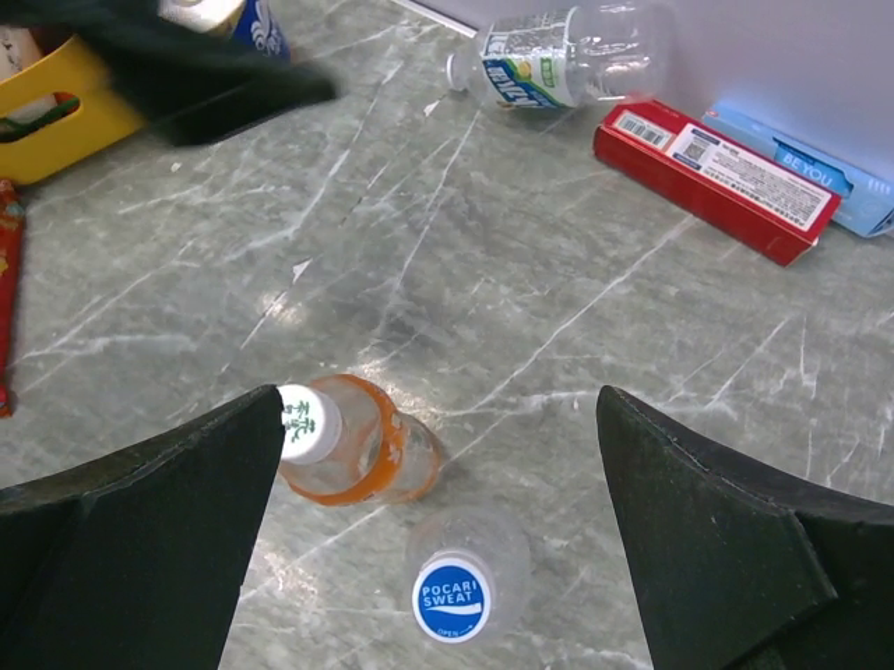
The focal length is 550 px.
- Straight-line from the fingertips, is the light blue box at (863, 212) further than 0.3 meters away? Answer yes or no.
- yes
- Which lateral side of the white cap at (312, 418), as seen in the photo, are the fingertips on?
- right
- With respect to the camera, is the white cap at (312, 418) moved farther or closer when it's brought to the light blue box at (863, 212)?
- farther
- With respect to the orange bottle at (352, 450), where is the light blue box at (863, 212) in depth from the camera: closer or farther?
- farther
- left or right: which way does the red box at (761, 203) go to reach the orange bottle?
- left
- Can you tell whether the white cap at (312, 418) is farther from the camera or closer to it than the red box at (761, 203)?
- closer
